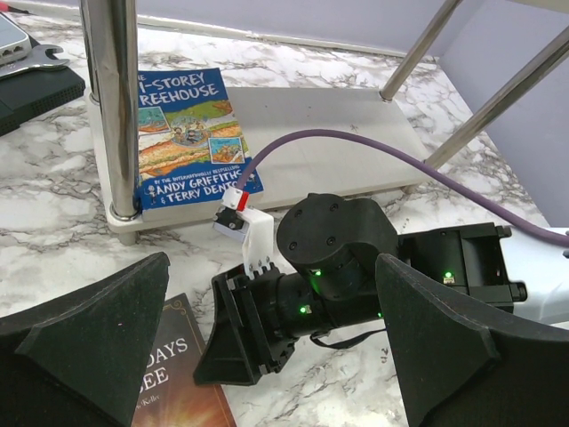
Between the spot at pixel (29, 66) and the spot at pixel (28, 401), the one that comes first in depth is the spot at pixel (28, 401).
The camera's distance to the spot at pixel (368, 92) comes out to 62.0 centimeters.
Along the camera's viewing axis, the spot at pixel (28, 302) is 34.7 centimeters out.
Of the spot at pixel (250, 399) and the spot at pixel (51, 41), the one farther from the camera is the spot at pixel (51, 41).
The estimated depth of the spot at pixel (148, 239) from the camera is 42.0 centimeters.
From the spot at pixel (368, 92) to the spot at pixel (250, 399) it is 52.0 centimeters.
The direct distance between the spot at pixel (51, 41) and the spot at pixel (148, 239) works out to 36.1 centimeters.
